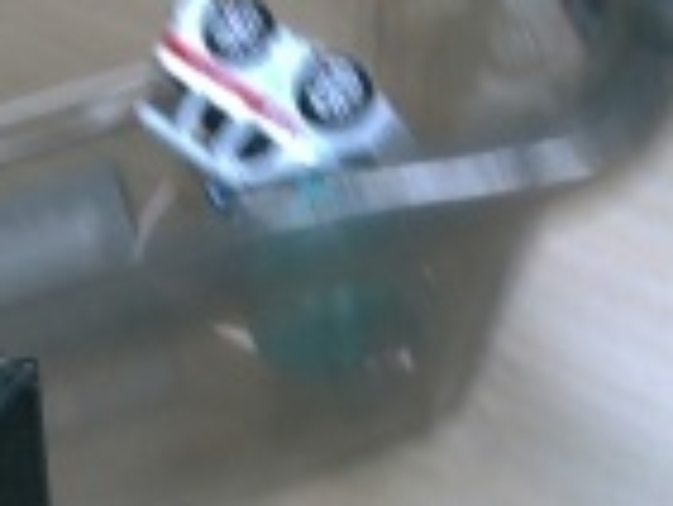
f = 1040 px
Can you see whether the surface at (584, 408) or the surface at (584, 112) is farther from the camera?
the surface at (584, 408)
Can you see whether the surface at (489, 193) or the surface at (632, 365) is farther from the camera?
the surface at (632, 365)
How far is the surface at (665, 131) away from the surface at (584, 112), in cm?
1.1 cm
What's the distance from my viewpoint to the surface at (665, 131), in cm?
12.5 cm
Camera-to-surface at (207, 226) range, in cm?
11.7 cm
What distance is there between the surface at (207, 226) and the surface at (632, 365), in cm?
15.5 cm
Report the depth value at the surface at (498, 155). I need it in cm.
12.0 cm
